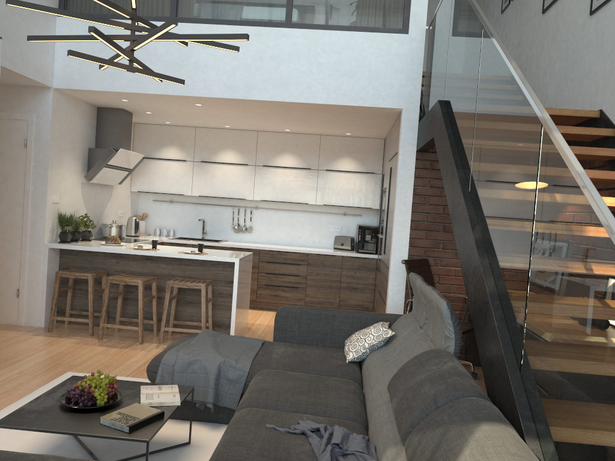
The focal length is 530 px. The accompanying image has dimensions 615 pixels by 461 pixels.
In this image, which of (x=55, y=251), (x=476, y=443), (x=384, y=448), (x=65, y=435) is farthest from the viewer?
(x=55, y=251)

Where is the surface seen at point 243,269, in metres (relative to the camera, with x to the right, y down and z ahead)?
(-0.66, 0.40, 5.50)

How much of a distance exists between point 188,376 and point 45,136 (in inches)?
132

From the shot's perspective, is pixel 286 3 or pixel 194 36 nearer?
pixel 194 36

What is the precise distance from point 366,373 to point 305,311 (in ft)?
2.61

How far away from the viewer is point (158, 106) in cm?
592

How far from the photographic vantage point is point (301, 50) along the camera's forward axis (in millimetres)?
5111

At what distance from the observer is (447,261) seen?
509 cm

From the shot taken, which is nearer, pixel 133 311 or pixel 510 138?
pixel 510 138

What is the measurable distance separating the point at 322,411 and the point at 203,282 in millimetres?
2859

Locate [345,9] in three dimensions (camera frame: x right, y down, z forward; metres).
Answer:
(0.37, -2.12, 5.12)

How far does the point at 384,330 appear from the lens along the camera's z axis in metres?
3.51

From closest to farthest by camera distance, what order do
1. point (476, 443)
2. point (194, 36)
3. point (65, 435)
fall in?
point (476, 443)
point (194, 36)
point (65, 435)

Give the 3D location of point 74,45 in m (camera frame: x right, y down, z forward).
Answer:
(-2.30, -1.83, 5.26)

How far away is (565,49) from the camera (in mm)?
4710

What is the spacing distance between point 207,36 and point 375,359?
2090mm

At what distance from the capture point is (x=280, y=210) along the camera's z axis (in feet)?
24.9

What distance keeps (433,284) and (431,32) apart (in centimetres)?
235

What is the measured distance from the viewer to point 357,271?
696 cm

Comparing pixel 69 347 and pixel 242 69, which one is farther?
pixel 242 69

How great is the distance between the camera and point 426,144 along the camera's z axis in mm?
4559

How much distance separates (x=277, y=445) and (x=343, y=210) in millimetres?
5539

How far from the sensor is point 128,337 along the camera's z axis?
524cm
